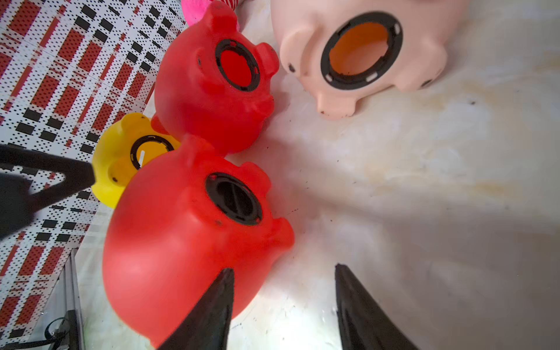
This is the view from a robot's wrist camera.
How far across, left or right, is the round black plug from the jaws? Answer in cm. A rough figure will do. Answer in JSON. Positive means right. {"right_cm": -3}
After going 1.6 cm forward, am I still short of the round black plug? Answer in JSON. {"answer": true}
